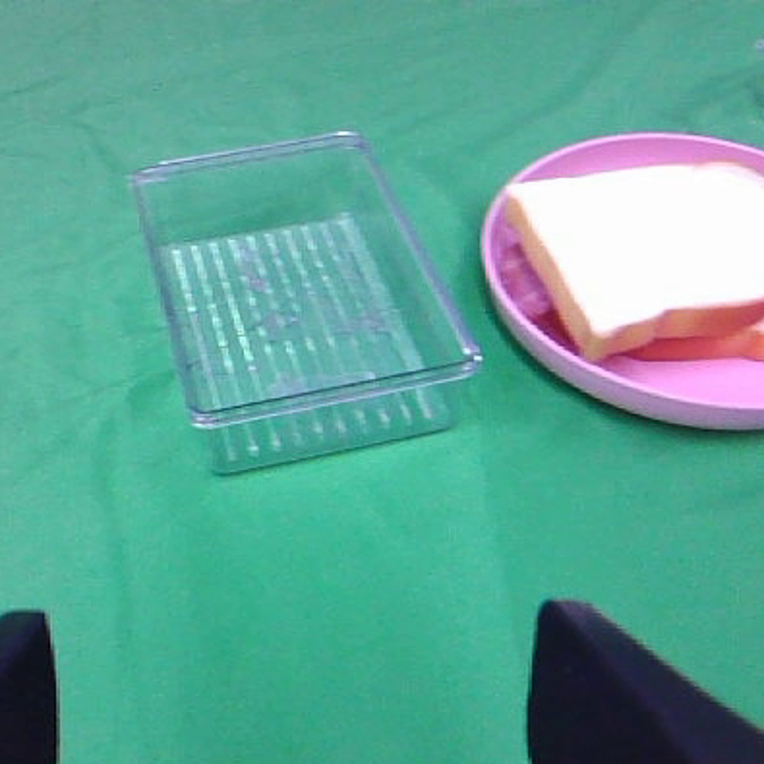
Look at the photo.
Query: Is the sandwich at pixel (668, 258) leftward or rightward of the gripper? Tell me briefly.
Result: The sandwich at pixel (668, 258)? right.
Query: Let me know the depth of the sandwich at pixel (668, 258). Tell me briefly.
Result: Depth: 461 mm.
